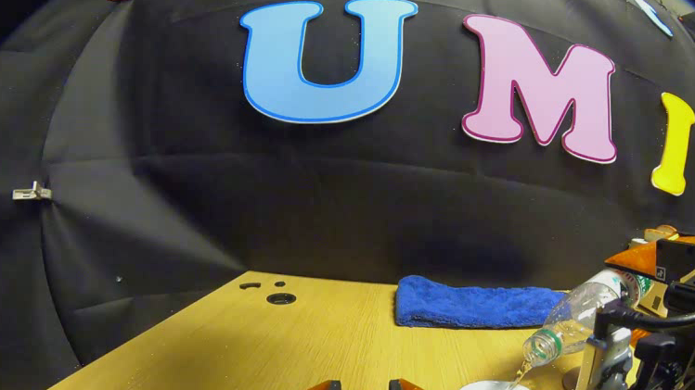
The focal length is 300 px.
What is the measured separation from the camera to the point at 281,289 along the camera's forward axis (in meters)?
0.540

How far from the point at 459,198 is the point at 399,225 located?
0.398ft

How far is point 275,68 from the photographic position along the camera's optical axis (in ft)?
1.516

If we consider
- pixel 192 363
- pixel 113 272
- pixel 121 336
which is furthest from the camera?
pixel 113 272

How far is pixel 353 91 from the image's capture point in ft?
1.500

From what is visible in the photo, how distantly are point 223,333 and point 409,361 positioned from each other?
0.845 feet

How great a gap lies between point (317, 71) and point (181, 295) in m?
0.622

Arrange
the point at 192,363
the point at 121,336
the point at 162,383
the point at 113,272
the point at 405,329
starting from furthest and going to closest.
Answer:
the point at 113,272
the point at 121,336
the point at 405,329
the point at 192,363
the point at 162,383

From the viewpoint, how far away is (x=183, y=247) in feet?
1.912

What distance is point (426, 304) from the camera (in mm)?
429

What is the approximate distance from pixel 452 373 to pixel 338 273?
360 mm

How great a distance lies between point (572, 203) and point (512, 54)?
33.3 centimetres

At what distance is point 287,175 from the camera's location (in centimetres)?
52.3

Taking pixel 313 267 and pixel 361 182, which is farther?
pixel 313 267

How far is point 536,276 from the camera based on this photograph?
0.485 metres

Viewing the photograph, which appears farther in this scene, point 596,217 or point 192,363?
point 596,217

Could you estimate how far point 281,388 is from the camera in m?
0.228

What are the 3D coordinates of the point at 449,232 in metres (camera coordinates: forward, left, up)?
(0.503, -0.184, -0.074)

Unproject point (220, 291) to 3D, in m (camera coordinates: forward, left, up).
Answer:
(0.514, 0.256, -0.207)

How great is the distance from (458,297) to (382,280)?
0.530 feet

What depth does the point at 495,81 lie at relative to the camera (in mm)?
427

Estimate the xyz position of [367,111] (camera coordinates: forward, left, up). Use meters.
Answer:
(0.460, -0.032, 0.155)

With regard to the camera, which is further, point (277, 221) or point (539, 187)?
point (277, 221)
